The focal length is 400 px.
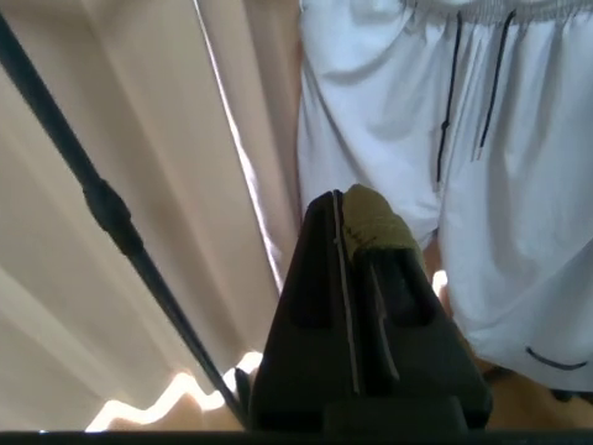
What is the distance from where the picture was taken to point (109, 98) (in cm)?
56.3

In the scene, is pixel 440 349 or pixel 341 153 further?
pixel 341 153

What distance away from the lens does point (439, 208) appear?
0.613m

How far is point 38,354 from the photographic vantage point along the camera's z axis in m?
0.908

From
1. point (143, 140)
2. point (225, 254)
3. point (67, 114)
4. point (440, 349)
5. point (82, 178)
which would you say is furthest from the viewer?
point (225, 254)

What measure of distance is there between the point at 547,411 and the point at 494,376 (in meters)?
0.139

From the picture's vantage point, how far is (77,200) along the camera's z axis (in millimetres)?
670

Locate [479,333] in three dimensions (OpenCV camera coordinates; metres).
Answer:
(0.363, 0.219, 0.784)

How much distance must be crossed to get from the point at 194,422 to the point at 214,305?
38.3 centimetres

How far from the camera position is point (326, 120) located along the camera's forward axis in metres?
0.583

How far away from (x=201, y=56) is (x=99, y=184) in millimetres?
219

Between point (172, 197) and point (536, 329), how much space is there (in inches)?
27.58

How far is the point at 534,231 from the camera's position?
0.531 m

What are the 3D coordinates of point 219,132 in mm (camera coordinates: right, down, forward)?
(-115, -134, 602)

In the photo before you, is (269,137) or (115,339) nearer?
(269,137)

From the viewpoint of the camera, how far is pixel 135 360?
38.13 inches

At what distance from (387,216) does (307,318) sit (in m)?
0.039

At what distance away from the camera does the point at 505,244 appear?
58.1cm

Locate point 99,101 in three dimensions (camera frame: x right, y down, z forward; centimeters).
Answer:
(-26.8, -16.4, 55.5)

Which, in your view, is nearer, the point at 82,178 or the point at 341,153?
the point at 82,178

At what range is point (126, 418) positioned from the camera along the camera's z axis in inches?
44.83

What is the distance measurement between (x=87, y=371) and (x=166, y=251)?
44.0cm

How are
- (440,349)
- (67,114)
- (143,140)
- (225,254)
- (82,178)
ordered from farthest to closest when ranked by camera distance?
(225,254) > (143,140) > (67,114) > (82,178) > (440,349)
